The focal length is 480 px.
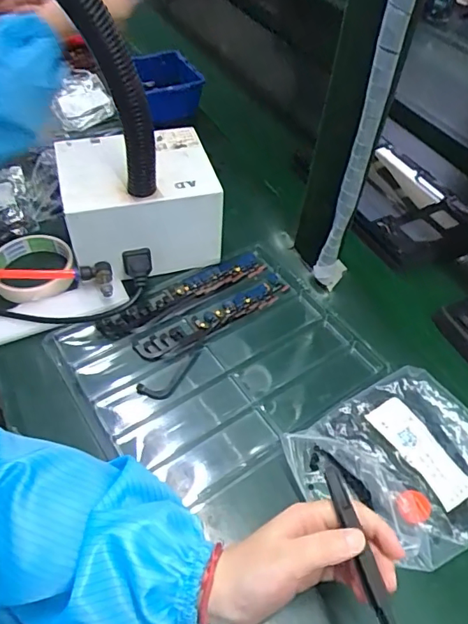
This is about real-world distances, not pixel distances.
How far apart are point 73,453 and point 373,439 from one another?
0.251 metres

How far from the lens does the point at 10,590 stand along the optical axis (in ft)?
1.035

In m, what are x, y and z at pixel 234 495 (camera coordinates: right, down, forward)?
(0.000, 0.152, 0.400)

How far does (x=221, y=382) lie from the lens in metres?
0.461

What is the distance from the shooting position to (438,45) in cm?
125.6

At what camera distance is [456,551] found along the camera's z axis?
0.375 m

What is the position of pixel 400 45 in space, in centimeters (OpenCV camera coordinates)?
(12.5, -20.0, 36.4)

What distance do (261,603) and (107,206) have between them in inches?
14.00

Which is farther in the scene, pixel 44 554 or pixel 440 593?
pixel 440 593

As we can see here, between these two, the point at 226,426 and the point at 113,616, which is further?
the point at 226,426

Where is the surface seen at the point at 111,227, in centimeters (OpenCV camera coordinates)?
(-12.3, -8.5, 48.7)

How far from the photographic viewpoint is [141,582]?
0.287 meters

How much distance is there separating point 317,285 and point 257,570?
1.092 ft

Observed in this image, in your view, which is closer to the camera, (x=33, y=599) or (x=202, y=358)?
(x=33, y=599)

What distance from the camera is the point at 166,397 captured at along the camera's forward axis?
455 mm

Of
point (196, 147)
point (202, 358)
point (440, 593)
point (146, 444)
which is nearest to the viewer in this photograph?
point (440, 593)

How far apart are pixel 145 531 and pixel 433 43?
54.15 inches

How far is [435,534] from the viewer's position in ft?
1.247

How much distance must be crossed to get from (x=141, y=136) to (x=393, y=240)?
338 mm

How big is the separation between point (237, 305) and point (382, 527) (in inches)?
10.99

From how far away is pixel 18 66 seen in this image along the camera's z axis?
50.3 centimetres

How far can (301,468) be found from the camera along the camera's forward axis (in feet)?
1.346

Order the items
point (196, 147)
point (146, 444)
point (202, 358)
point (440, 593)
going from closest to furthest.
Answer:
point (440, 593), point (146, 444), point (202, 358), point (196, 147)
